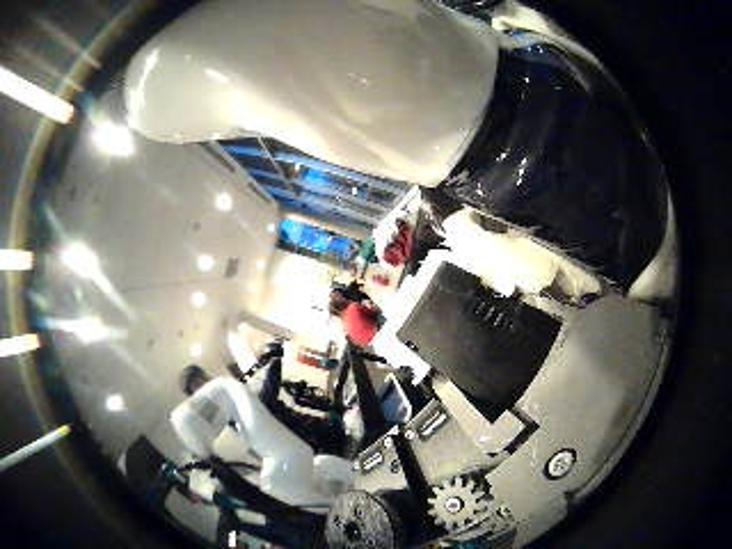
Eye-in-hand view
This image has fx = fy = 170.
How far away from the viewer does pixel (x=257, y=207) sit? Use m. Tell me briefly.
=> The camera's distance to pixel (x=257, y=207) comes out to 4.54 meters.
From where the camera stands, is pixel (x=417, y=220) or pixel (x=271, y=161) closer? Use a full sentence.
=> Checking pixel (x=417, y=220) against pixel (x=271, y=161), the one with less depth is pixel (x=417, y=220).
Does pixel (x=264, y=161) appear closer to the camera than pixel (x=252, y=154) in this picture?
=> No.
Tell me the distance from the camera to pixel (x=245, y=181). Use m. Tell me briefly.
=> Pixel (x=245, y=181) is at a depth of 3.69 meters.
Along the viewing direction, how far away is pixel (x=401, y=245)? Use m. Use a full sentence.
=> From the viewpoint of this photo, pixel (x=401, y=245) is 1.42 meters away.
